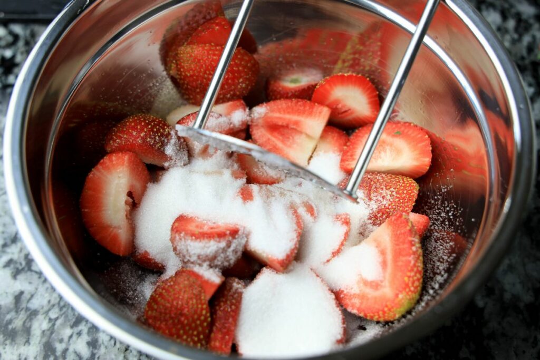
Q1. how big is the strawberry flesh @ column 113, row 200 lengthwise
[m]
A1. 0.036

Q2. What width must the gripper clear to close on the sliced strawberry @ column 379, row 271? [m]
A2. 0.030

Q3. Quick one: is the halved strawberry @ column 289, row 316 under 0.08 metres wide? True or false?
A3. true

